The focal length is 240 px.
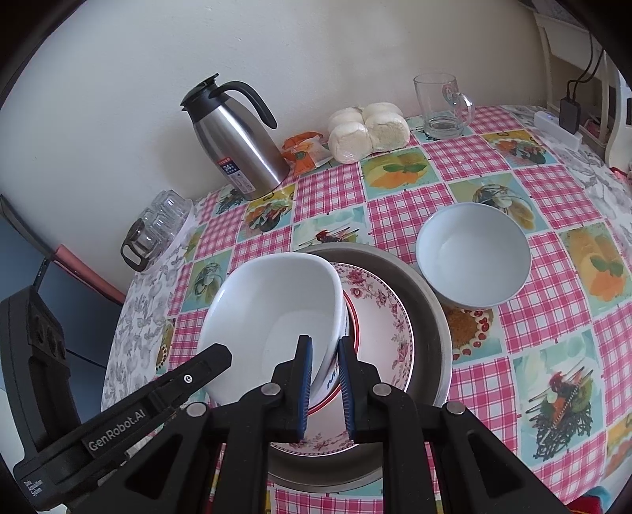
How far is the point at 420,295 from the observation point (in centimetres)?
18.4

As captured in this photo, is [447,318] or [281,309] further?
[447,318]

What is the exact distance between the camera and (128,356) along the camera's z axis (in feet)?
1.421

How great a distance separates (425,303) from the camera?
7.07 inches

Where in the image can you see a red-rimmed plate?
[353,316]

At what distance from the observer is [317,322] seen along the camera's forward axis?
170mm

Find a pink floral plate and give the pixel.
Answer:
[387, 312]

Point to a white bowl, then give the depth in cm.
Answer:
(273, 316), 19.6 cm

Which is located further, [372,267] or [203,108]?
[203,108]

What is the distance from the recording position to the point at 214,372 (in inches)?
5.31

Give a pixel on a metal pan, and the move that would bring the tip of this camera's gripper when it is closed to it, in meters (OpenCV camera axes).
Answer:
[430,300], offset (0.085, -0.020, 0.048)

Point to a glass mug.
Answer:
[442,106]

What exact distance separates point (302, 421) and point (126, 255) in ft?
2.429

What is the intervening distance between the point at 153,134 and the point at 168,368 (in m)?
0.608

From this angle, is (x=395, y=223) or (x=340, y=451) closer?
(x=340, y=451)

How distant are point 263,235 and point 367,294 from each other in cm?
25.2

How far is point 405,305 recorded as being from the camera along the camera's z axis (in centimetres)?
19.0

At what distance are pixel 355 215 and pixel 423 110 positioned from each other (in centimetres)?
25.5

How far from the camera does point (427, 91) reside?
0.942ft

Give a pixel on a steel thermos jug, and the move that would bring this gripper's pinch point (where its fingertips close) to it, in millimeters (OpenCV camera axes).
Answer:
(236, 146), offset (-158, -285, 257)

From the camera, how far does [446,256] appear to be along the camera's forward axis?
22.2 centimetres

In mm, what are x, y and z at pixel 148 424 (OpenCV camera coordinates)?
(-70, 59, 67)

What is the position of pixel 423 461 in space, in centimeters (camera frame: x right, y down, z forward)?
(2.5, 4.5, 4.4)
